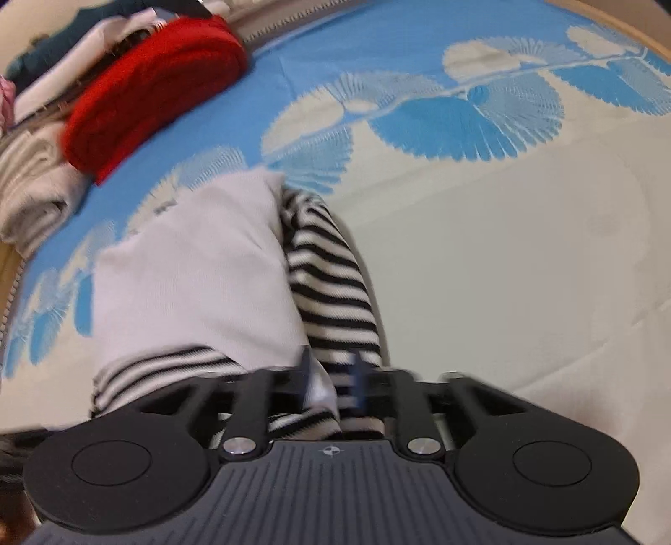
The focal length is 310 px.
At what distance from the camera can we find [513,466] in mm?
46

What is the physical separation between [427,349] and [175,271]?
19.9cm

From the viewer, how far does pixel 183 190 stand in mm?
460

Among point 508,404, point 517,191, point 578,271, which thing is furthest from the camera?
point 517,191

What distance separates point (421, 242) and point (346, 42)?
0.59 metres

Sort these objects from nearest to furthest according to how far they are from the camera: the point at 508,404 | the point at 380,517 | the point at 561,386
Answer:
1. the point at 380,517
2. the point at 508,404
3. the point at 561,386

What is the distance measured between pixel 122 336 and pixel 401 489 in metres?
0.25

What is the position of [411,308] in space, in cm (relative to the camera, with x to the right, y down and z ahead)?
(5.7, 1.9, 22.6)

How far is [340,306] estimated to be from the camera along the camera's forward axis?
0.703 ft

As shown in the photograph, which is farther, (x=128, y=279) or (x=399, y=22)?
(x=399, y=22)

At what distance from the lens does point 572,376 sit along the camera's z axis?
156 millimetres

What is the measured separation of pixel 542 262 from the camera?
0.20 metres

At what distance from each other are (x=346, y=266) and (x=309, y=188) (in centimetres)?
14.4

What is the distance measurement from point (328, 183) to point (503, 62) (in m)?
0.35

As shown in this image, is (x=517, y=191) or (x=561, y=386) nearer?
(x=561, y=386)

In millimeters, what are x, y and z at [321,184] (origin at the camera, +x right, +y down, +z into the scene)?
(-13, -107, 332)

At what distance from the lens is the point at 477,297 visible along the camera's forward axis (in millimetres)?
210

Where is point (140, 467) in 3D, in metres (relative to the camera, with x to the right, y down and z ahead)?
(-0.037, 0.036, 0.044)

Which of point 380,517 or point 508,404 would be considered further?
point 508,404

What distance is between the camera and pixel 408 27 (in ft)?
1.66

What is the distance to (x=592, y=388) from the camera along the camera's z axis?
0.476ft

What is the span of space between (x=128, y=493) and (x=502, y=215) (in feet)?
0.92

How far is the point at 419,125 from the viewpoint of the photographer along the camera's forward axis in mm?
325
